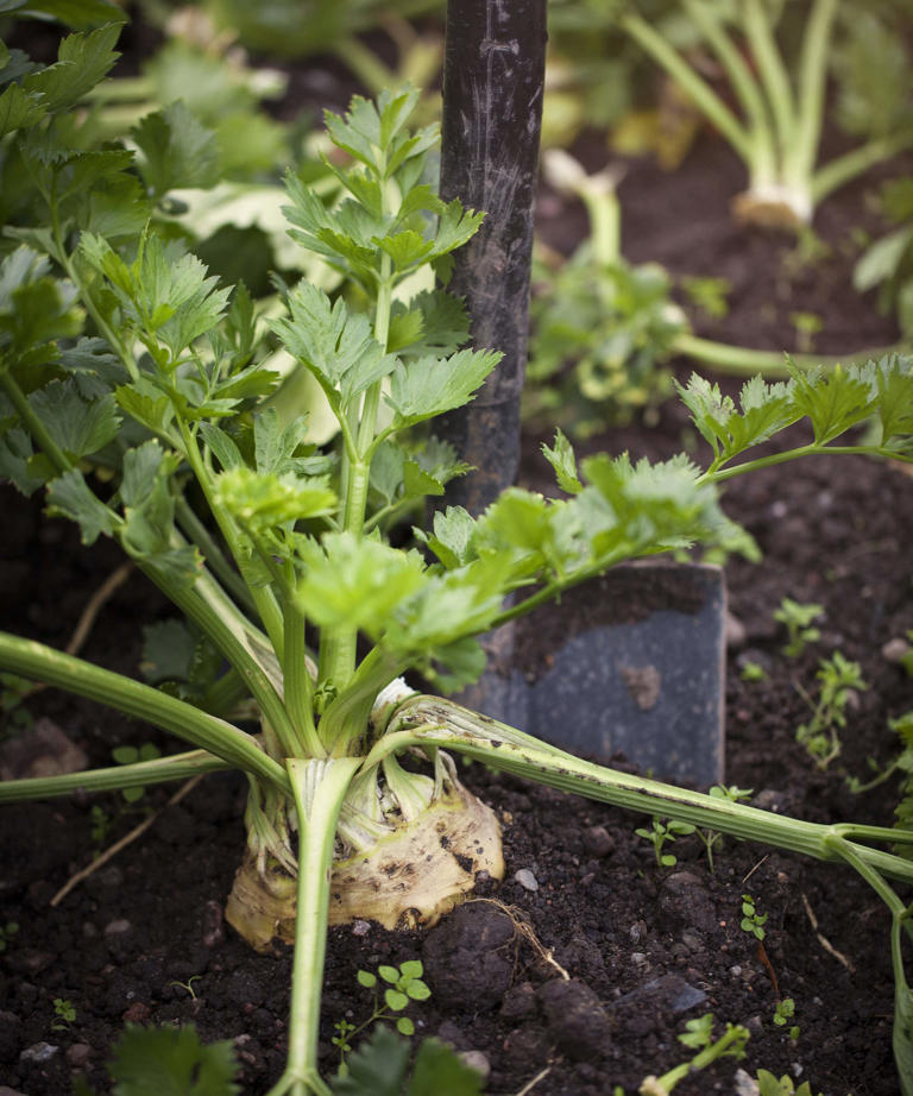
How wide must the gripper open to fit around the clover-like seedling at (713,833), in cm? 1.9cm
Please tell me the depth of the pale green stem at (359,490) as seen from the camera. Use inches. 25.6in
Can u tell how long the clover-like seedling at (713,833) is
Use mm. 38mm
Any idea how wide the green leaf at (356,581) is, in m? 0.044m
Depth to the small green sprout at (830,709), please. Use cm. 82.0cm
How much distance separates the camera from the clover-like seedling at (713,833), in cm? 71.7cm
